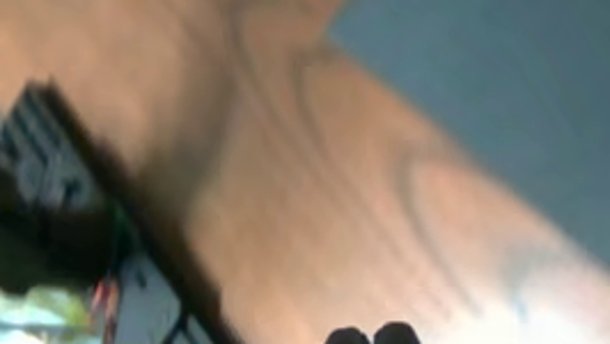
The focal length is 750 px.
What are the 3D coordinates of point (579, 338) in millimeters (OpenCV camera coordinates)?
(136, 82, 367)

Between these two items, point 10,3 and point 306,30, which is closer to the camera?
point 306,30

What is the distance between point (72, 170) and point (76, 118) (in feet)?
0.25

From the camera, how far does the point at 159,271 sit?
52.0 centimetres

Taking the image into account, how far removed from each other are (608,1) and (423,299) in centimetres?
20.0

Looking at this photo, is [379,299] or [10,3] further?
[10,3]

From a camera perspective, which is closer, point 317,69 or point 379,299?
point 379,299

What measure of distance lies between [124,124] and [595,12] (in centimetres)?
41.6

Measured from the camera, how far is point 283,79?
52.0 cm

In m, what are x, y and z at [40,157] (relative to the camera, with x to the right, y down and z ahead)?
(-0.219, -0.014, 0.638)

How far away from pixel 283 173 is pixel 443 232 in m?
0.13

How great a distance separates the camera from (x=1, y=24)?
2.542 ft

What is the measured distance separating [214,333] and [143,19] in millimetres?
276

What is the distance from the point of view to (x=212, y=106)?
0.56 m

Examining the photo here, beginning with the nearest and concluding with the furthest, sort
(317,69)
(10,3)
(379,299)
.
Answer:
1. (379,299)
2. (317,69)
3. (10,3)

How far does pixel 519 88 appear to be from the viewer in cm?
31.8

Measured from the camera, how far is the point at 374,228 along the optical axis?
1.486ft

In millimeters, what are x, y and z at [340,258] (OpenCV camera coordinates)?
(23, 52, 465)

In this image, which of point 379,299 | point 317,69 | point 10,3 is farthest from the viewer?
point 10,3

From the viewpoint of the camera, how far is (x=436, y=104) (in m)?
0.34

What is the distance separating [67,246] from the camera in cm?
52.0

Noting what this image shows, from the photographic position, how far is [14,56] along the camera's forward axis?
2.449 feet

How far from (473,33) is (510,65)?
0.085 ft
